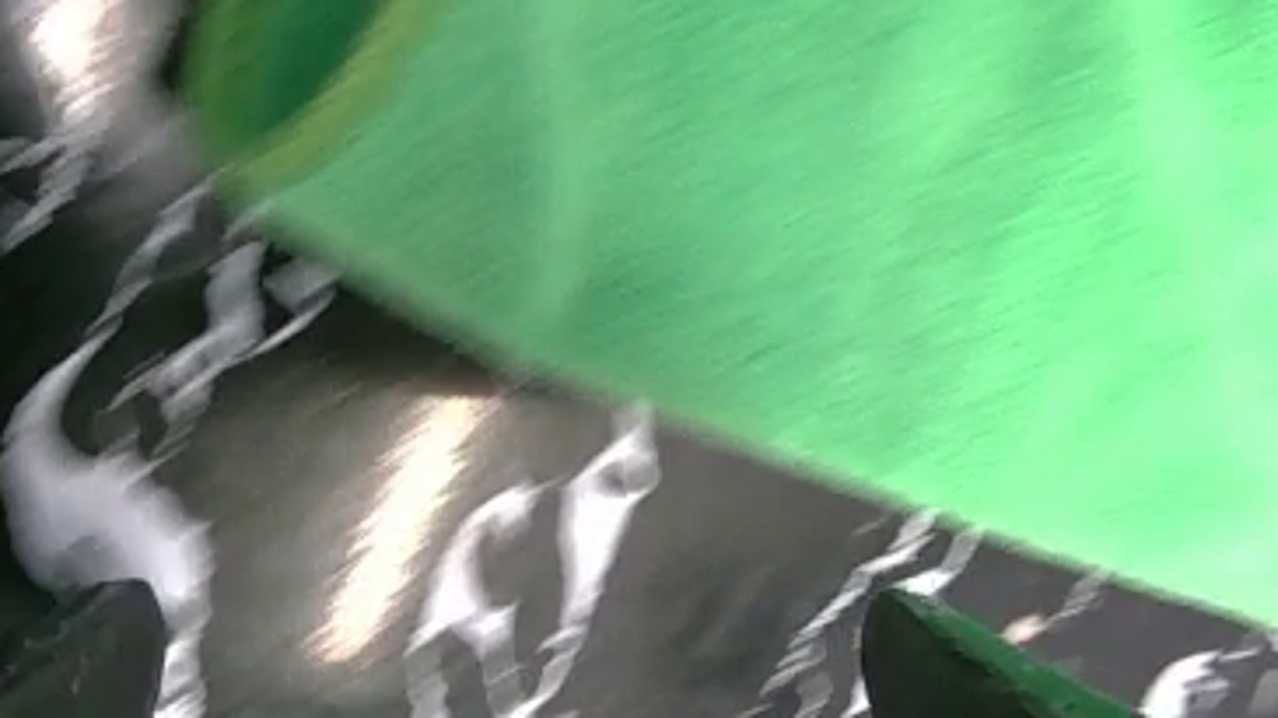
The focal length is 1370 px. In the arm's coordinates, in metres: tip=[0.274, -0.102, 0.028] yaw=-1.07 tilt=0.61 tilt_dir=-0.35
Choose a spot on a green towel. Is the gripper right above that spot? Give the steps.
Green towel: at (1017, 54)
Where the gripper would land: (419, 534)
Gap right in the image ≈ 0.076 m
Gap up in the image ≈ 0.054 m
Image right, in the arm's axes = (cos(yaw), sin(yaw)) = (cos(-1.07), sin(-1.07)) = (0.480, -0.877)
Image up, in the arm's axes = (-sin(yaw), cos(yaw)) = (0.877, 0.480)
Move = gap right × image right + gap up × image up = 0.076 × (0.480, -0.877) + 0.054 × (0.877, 0.480) = (0.084, -0.041) m
Target = tip + move = (0.274, -0.102) + (0.084, -0.041) = (0.358, -0.143) m
Length of the move = √(0.084² + (-0.041)²) = 0.093 m
Lined up (within 0.02 m)? 0.093 ≥ 0.02, so no
